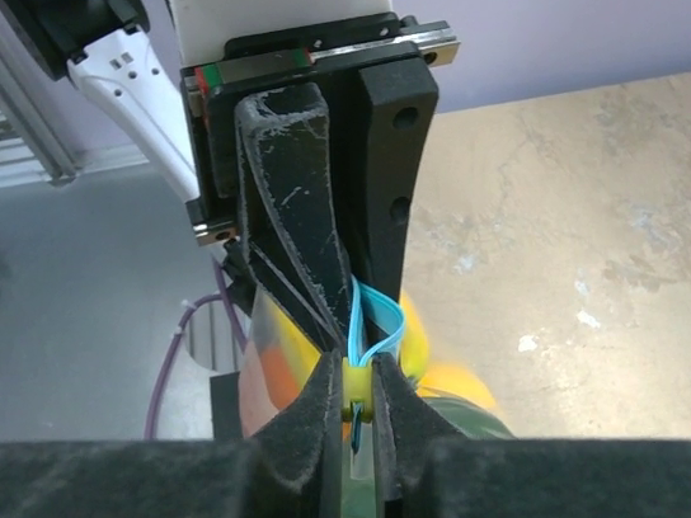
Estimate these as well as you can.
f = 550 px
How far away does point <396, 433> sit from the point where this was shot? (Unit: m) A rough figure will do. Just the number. 0.08
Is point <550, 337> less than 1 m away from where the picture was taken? Yes
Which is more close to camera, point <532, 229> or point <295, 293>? point <295, 293>
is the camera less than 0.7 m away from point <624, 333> Yes
